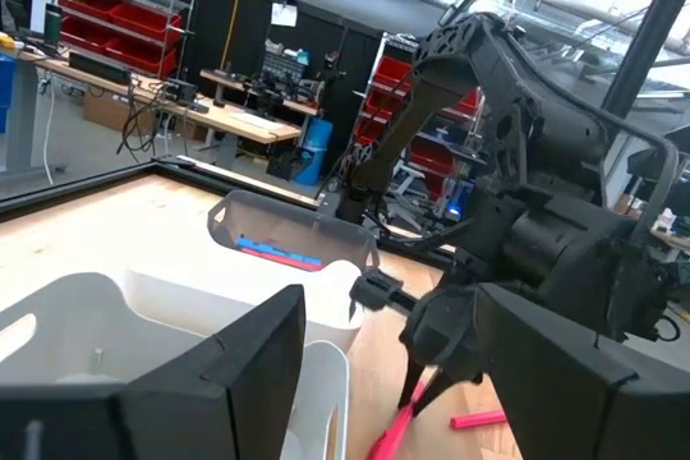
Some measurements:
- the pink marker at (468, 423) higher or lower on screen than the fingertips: lower
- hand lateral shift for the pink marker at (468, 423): right: 93 millimeters
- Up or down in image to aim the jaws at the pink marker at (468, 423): down
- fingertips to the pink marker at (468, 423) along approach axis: 202 millimeters
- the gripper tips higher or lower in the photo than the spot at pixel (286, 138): lower
